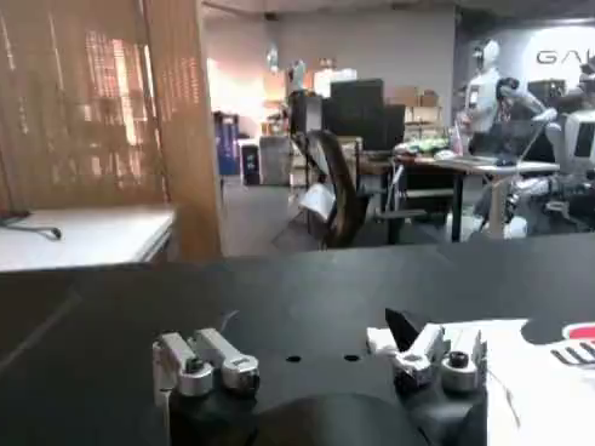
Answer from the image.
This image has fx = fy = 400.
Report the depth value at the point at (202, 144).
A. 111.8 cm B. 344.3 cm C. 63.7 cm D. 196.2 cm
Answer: A
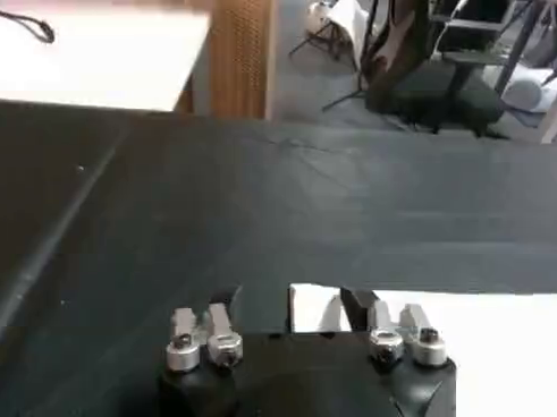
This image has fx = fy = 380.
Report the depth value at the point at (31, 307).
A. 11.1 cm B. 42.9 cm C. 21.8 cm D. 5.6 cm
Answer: C
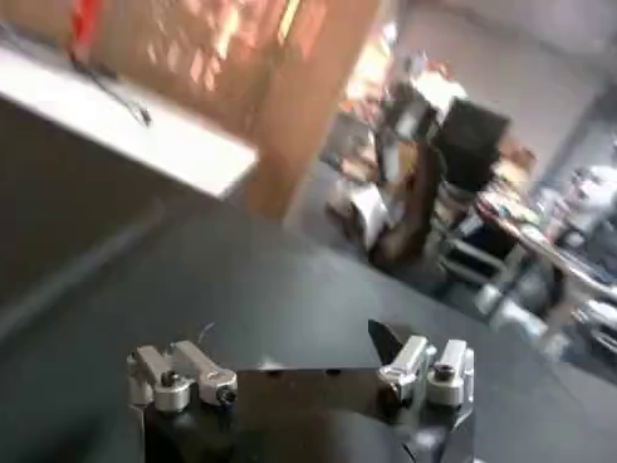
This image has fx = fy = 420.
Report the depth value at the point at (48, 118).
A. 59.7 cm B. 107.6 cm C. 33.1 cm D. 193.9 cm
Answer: A
